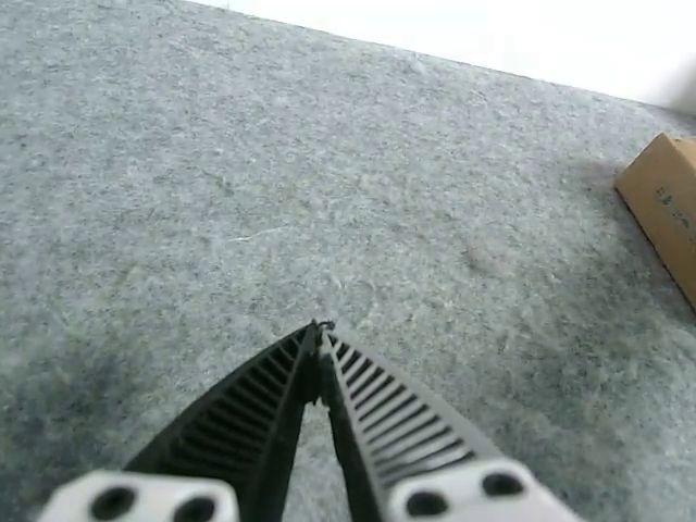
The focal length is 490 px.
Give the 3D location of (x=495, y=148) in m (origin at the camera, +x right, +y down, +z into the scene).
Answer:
(0.110, -0.084, 0.368)

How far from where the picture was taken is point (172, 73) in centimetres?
31.4

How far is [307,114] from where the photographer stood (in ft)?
1.073

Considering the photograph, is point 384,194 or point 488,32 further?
point 488,32

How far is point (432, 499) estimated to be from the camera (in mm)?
74

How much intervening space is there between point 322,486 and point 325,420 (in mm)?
25

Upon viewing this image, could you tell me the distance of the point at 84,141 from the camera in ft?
0.837

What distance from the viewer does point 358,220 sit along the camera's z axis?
10.87 inches

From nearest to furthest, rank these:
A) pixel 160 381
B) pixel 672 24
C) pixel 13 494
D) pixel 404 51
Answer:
pixel 13 494
pixel 160 381
pixel 404 51
pixel 672 24

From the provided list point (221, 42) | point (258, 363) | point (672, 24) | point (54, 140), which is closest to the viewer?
point (258, 363)

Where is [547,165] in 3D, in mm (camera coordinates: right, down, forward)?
(151, -72, 374)

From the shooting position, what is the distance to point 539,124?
412 mm

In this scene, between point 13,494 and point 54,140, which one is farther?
point 54,140

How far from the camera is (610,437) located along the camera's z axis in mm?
232

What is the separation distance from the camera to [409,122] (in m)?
0.357

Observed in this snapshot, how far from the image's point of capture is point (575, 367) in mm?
253

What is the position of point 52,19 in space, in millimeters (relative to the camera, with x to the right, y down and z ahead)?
(-190, -155, 315)

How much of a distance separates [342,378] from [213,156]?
20.4 cm

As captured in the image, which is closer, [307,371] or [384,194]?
[307,371]

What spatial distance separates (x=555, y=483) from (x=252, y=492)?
0.578ft

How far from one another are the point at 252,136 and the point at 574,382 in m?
0.224

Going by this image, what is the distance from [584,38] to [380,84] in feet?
0.734

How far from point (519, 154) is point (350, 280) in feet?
0.658
